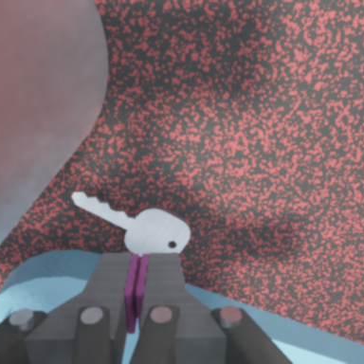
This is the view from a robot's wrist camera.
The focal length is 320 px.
### Depth to the key @ (142, 226), please.
13.3cm

### Quick check: how far is the spot at pixel (298, 251) from the key @ (142, 226)?
7.1cm

### What depth does the camera see the spot at pixel (250, 226) at?
13.9cm

### What distance is the spot at pixel (84, 207) from the camera at?
12.9cm

### Give me the depth of the spot at pixel (298, 251).
14.6cm

### Along the viewing direction, how far away is the spot at pixel (98, 35)?
9.6cm

